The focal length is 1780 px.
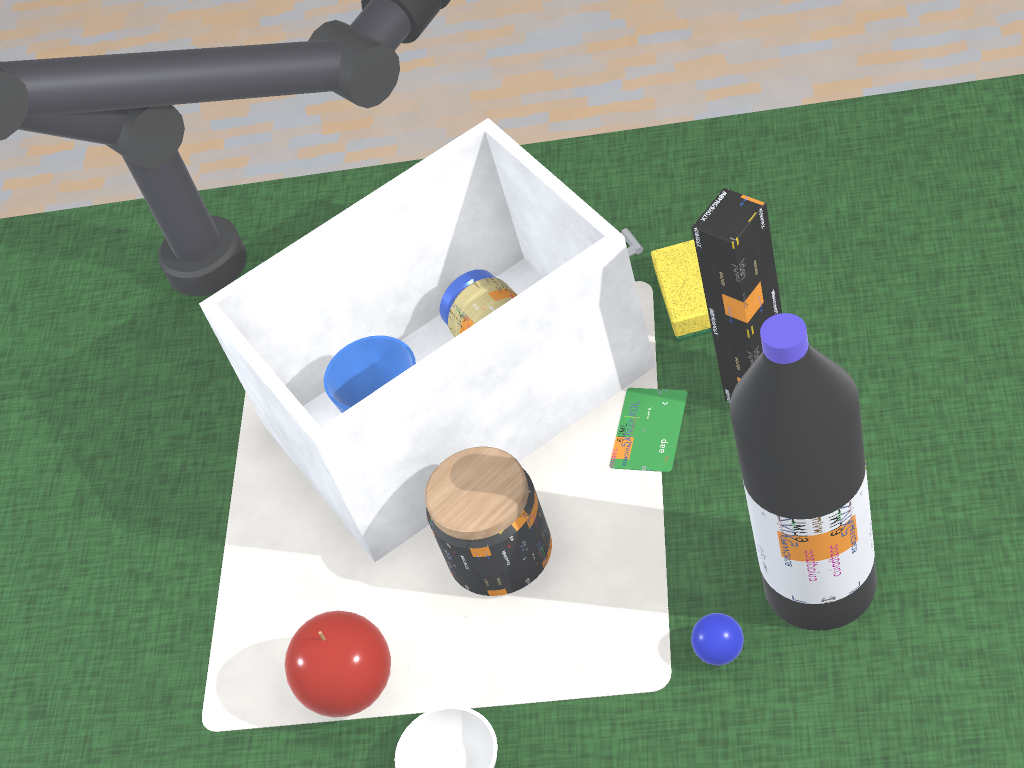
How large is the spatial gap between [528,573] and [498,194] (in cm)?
36.6

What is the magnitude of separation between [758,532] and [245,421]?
1.762 feet

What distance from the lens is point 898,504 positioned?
56.19 inches

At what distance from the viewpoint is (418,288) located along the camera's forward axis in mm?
1617

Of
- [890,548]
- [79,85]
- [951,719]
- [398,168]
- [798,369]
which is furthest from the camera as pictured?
[398,168]

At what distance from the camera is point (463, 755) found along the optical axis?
1.366 meters

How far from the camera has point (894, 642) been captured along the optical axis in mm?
1353

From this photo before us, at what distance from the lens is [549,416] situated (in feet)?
4.988

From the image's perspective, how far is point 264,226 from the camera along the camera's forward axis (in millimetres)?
1783

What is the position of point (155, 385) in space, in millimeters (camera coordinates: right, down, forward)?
(-336, 1, 1680)

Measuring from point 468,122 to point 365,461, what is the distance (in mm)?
1873

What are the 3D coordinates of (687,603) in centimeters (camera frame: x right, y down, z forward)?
(13.9, 17.4, 141.2)

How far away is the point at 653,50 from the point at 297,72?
5.574 ft

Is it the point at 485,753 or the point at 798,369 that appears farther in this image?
the point at 485,753

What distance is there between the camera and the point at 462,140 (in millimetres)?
1547

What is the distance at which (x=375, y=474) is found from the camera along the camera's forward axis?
1.432 m

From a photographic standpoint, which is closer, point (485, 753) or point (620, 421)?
point (485, 753)
